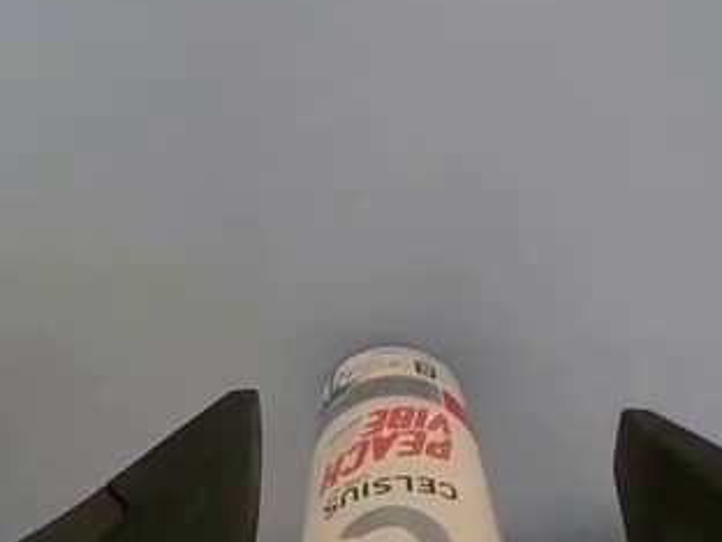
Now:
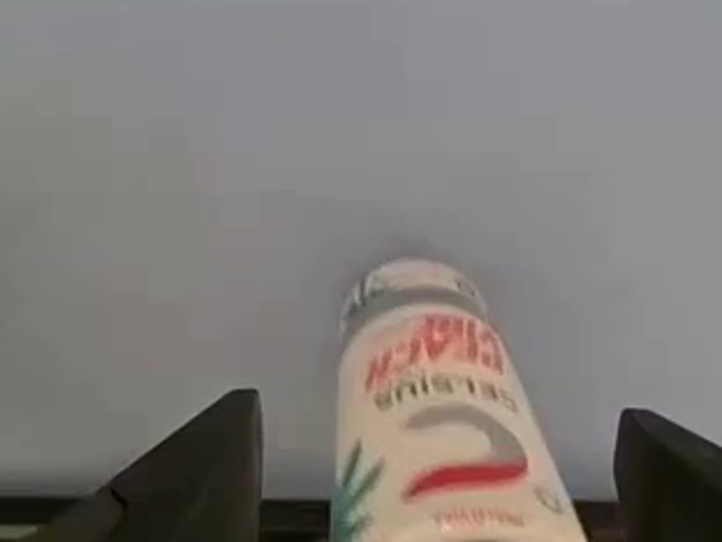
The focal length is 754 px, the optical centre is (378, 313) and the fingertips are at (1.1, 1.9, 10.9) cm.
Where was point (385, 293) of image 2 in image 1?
[348, 388]
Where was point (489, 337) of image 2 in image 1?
[442, 422]
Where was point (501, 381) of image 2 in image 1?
[443, 469]
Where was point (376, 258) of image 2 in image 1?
[348, 349]
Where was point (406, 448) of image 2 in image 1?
out of view
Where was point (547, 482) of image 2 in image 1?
out of view
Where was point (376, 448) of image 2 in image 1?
out of view
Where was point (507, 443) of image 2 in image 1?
[437, 541]
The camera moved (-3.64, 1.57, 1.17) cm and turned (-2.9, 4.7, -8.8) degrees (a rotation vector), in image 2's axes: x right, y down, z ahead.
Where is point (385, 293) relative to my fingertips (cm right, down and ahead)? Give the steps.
Same point in image 1: (348, 388)
Lens distortion: small
Corrected for the turn = (348, 388) rotated by (2.9, -4.7, 8.8) degrees = (278, 340)
Disparity in x = 278 − 385 = -107 px
Pixels from centre = 278 − 378 = -100 px
Depth = (focal length × move right − pixels from centre × move ahead) ÷ disparity = (754 × (-3.64) − (-100) × 1.17) ÷ (-107) = (-2744.56 − (-117)) ÷ (-107) = -2627.56 ÷ (-107) = 24.6 cm
Right of the camera = (x − centre x) × depth ÷ focal length = (385 − 378) × 24.6 ÷ 754 = 0.2 cm
Down from the camera = (y − centre y) × depth ÷ focal length = (293 − 313) × 24.6 ÷ 754 = -0.7 cm
Offset = (right, down, depth) − fingertips = (0.2, -0.7, 24.6) − (1.1, 1.9, 10.9) = (-0.9, -2.6, 13.7) cm
Between the fingers? no
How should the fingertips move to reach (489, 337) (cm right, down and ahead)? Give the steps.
Same point in image 1: (442, 422)
Lens distortion: small
Corrected for the turn = (442, 422) rotated by (2.9, -4.7, 8.8) degrees = (366, 387)
Disparity in x = 366 − 489 = -123 px
Pixels from centre = 366 − 378 = -12 px
Depth = (focal length × move right − pixels from centre × move ahead) ÷ disparity = (754 × (-3.64) − (-12) × 1.17) ÷ (-123) = (-2744.56 − (-14.04)) ÷ (-123) = -2730.52 ÷ (-123) = 22.2 cm
Right of the camera = (x − centre x) × depth ÷ focal length = (489 − 378) × 22.2 ÷ 754 = 3.3 cm
Down from the camera = (y − centre y) × depth ÷ focal length = (337 − 313) × 22.2 ÷ 754 = 0.7 cm
Offset = (right, down, depth) − fingertips = (3.3, 0.7, 22.2) − (1.1, 1.9, 10.9) = (2.2, -1.2, 11.3) cm
Between the fingers? no
